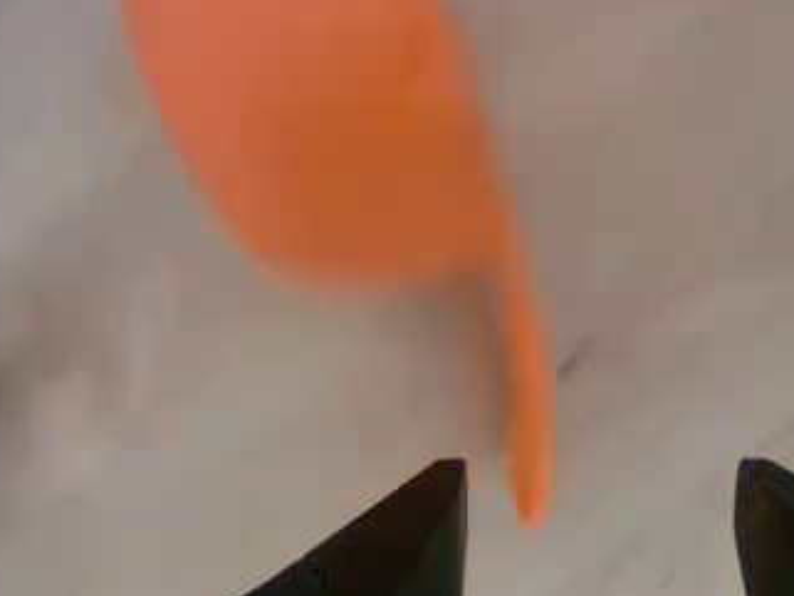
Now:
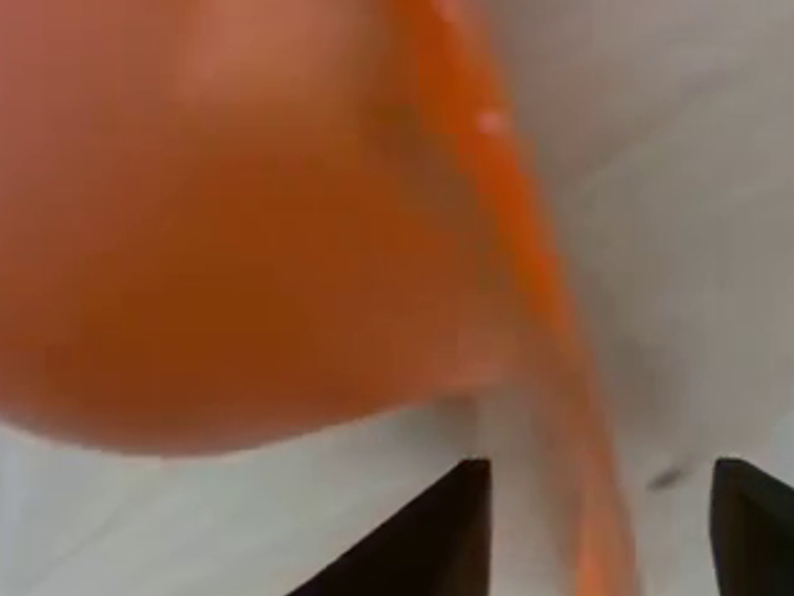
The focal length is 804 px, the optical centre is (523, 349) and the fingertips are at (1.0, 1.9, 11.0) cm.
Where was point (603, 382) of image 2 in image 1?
[533, 298]
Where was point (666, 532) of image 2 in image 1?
[573, 404]
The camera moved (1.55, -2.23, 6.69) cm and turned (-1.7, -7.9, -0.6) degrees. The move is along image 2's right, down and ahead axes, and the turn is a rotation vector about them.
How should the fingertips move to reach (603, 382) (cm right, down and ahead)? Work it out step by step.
In image 1: (533, 298)
Lens distortion: small
With the camera's turn undone = (533, 298) rotated by (1.7, 7.9, 0.6) degrees = (646, 274)
Disparity in y = 274 - 382 = -108 px
Pixels from centre = 274 - 349 = -75 px
Depth = (focal length * move down - pixels from centre * move ahead) / disparity = (804 * (-2.23) - (-75) * 6.69) / (-108) = (-1792.92 - (-501.75)) / (-108) = -1291.17 / (-108) = 12.0 cm
Right of the camera = (x - centre x) * depth / focal length = (603 - 523) * 12.0 / 804 = 1.2 cm
Down from the camera = (y - centre y) * depth / focal length = (382 - 349) * 12.0 / 804 = 0.5 cm
Offset = (right, down, depth) - fingertips = (1.2, 0.5, 12.0) - (1.0, 1.9, 11.0) = (0.2, -1.4, 1.0) cm
Is that point where the fingertips would close? maybe
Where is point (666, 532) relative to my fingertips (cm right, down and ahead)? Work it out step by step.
In image 1: (573, 404)
Lens distortion: small
With the camera's turn undone = (573, 404) rotated by (1.7, 7.9, 0.6) degrees = (685, 382)
Disparity in y = 382 - 532 = -150 px
Pixels from centre = 382 - 349 = 33 px
Depth = (focal length * move down - pixels from centre * move ahead) / disparity = (804 * (-2.23) - 33 * 6.69) / (-150) = (-1792.92 - 220.77) / (-150) = -2013.69 / (-150) = 13.4 cm
Right of the camera = (x - centre x) * depth / focal length = (666 - 523) * 13.4 / 804 = 2.4 cm
Down from the camera = (y - centre y) * depth / focal length = (532 - 349) * 13.4 / 804 = 3.1 cm
Offset = (right, down, depth) - fingertips = (2.4, 3.1, 13.4) - (1.0, 1.9, 11.0) = (1.4, 1.2, 2.4) cm
Is that point where the fingertips would close? no
